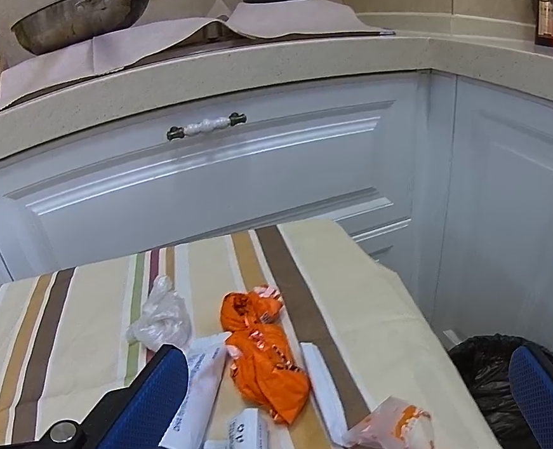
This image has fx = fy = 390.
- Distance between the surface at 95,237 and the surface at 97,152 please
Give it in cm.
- Approximately 13.6 centimetres
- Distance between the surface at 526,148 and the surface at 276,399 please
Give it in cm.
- Approximately 50.2 centimetres
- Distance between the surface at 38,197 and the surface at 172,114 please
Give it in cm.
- Approximately 24.1 centimetres
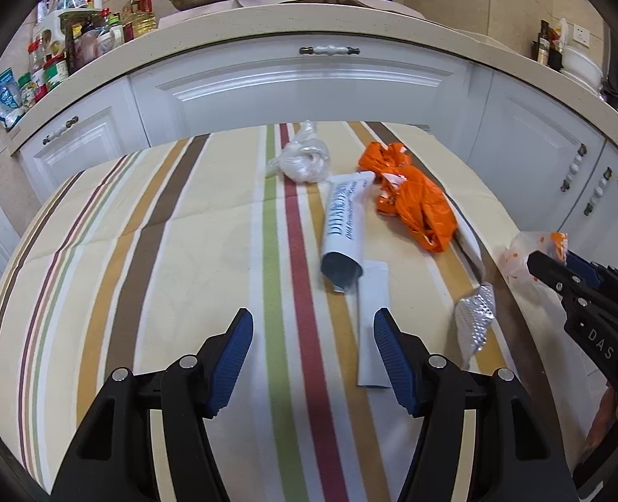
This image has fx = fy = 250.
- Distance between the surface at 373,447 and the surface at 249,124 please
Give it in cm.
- Approximately 52.6 centimetres
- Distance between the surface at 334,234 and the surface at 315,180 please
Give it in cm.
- Approximately 10.8 centimetres
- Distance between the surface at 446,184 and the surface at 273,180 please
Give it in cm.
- Approximately 19.0 centimetres
